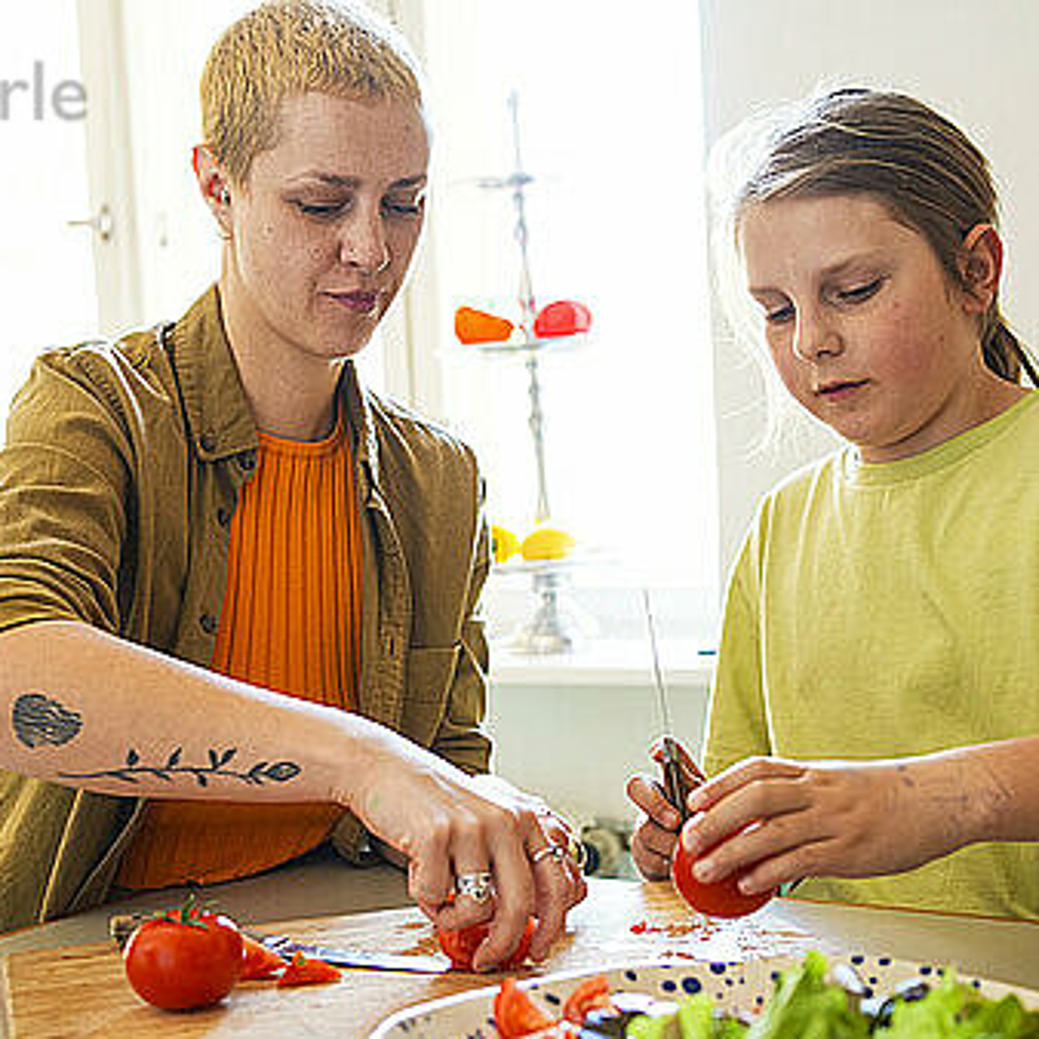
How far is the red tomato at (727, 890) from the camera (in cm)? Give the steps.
Opposite edges: (675, 847), (763, 908)
Physical size ≈ 6.7 cm
Size in the image = sqrt((763 - 675)^2 + (908 - 847)^2) = 107 px
Focal length ≈ 1780 px
Depth = focal length * physical size / size in the image = 1780 * 6.7 / 107 = 111.5 cm
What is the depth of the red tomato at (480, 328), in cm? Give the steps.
Opposite edges: (453, 319), (513, 335)
Physical size ≈ 9.1 cm
Size in the image = sqrt((513 - 453)^2 + (335 - 319)^2) = 62 px
Depth = focal length * physical size / size in the image = 1780 * 9.1 / 62 = 261.3 cm
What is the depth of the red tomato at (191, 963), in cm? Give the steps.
Opposite edges: (122, 960), (245, 960)
Physical size ≈ 7.5 cm
Size in the image = 245 - 122 = 123 px
Depth = focal length * physical size / size in the image = 1780 * 7.5 / 123 = 108.5 cm
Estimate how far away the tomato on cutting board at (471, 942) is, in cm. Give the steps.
Opposite edges: (437, 943), (536, 931)
Physical size ≈ 6.4 cm
Size in the image = sqrt((536 - 437)^2 + (943 - 931)^2) = 100 px
Depth = focal length * physical size / size in the image = 1780 * 6.4 / 100 = 113.9 cm
